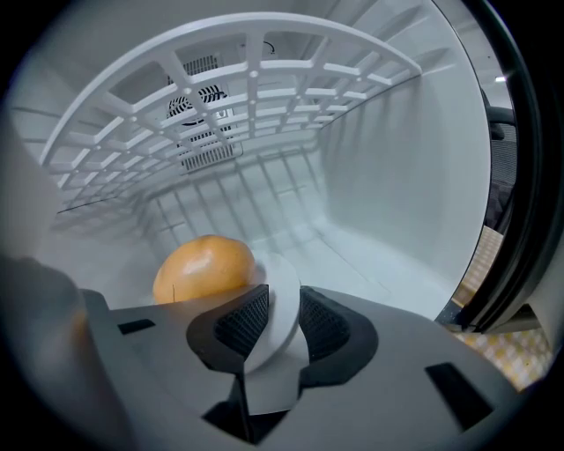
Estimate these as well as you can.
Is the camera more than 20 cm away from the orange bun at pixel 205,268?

nope

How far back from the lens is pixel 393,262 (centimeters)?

I'd say 11.4 cm.

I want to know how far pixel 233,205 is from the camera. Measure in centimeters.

About 20.4 cm.

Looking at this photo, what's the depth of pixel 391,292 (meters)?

Somewhere near 0.090 m.

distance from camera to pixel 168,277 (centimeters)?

Approximately 7.6 cm.

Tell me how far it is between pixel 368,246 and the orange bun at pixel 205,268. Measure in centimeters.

Roughly 17.3 cm.

